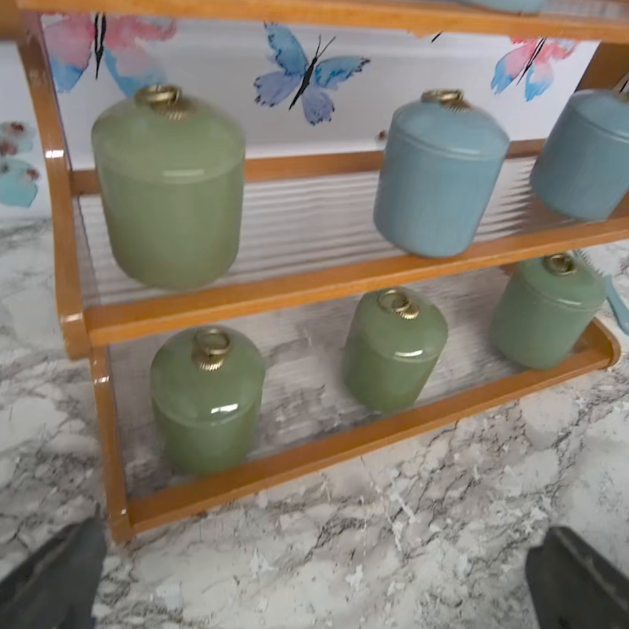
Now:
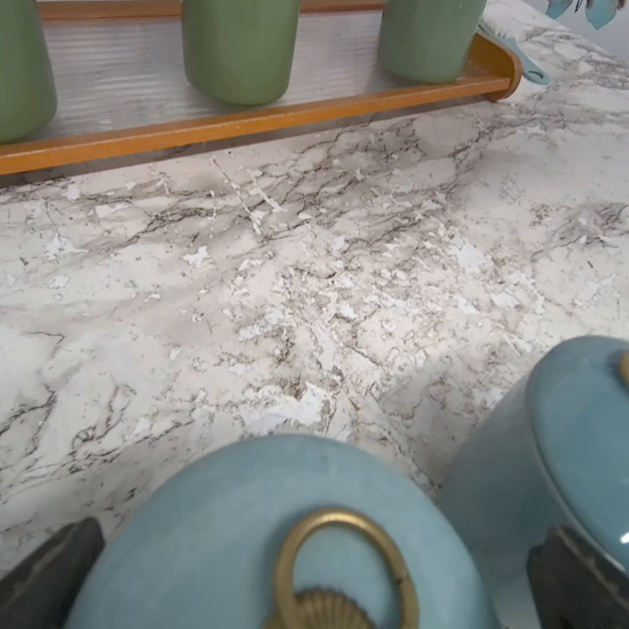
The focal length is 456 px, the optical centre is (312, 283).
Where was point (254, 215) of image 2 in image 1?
[395, 526]
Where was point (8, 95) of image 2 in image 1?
[236, 447]
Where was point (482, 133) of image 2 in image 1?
[582, 413]
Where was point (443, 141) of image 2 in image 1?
[547, 426]
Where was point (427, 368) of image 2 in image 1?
out of view
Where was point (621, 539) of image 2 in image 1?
out of view
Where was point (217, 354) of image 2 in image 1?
out of view
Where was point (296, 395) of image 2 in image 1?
out of view
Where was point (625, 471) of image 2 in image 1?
out of view
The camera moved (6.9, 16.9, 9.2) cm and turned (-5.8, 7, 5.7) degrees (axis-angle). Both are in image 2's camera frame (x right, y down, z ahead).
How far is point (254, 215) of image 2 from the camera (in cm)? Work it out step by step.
In image 1: (395, 526)
Lens distortion: small, but non-square pixels can throw off triangulation
Depth by eye ≈ 27.2 cm
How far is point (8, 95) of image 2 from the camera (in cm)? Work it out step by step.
In image 1: (236, 447)
Lens distortion: small, but non-square pixels can throw off triangulation
Depth by eye ≈ 22.6 cm
